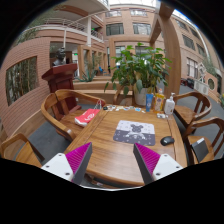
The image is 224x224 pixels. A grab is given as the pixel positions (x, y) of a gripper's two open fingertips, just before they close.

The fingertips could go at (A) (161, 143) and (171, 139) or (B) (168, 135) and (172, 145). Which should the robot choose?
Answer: B

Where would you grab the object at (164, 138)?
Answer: [[160, 138], [168, 146]]

